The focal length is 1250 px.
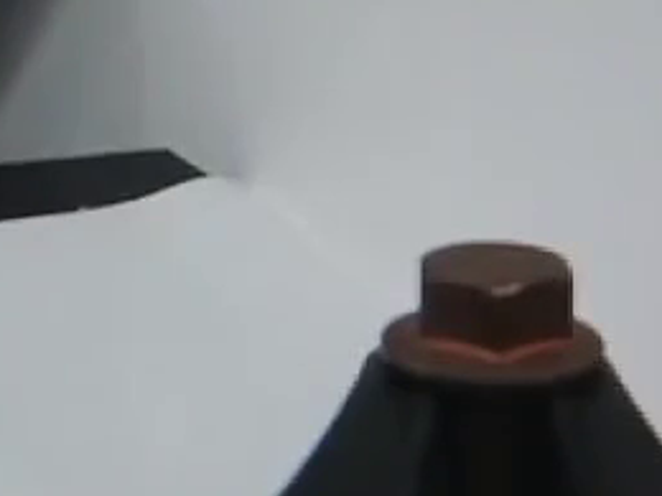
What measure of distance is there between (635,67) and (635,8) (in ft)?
0.118

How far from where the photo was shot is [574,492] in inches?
3.67

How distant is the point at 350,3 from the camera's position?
85.7cm

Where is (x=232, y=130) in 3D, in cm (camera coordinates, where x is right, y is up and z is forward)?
(-7.2, 8.7, 93.6)

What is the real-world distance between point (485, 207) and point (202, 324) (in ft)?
0.684

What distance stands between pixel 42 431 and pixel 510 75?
370mm

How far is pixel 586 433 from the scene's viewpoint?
0.098 metres

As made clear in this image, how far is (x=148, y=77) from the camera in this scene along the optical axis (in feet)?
3.198

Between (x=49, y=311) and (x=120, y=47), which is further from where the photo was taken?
(x=120, y=47)

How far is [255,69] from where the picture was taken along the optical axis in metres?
0.914

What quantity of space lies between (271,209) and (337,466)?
0.817m

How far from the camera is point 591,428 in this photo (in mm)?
99

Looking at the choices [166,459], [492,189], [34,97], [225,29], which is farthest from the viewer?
[34,97]

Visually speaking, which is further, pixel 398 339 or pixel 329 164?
pixel 329 164

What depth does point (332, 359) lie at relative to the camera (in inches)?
29.08

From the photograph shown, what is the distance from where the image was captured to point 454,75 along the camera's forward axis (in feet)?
2.692

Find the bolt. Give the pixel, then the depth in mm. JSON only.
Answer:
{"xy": [495, 303], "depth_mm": 105}

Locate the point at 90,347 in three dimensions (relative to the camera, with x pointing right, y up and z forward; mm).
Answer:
(-120, -49, 668)
